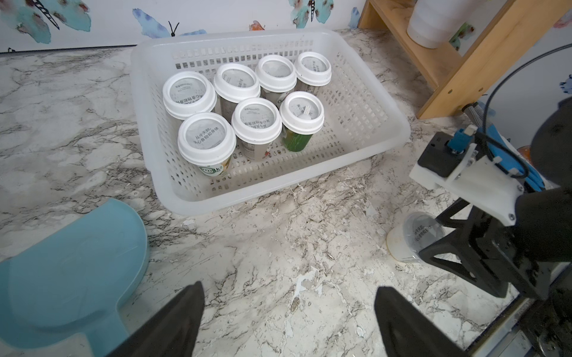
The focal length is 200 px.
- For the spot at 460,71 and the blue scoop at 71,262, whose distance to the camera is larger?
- the spot at 460,71
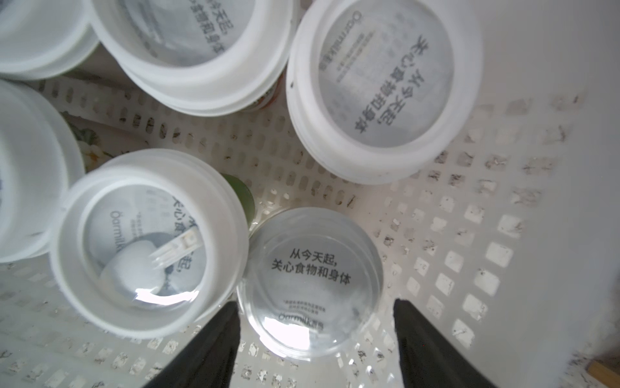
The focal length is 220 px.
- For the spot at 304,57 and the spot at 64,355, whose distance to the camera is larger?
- the spot at 64,355
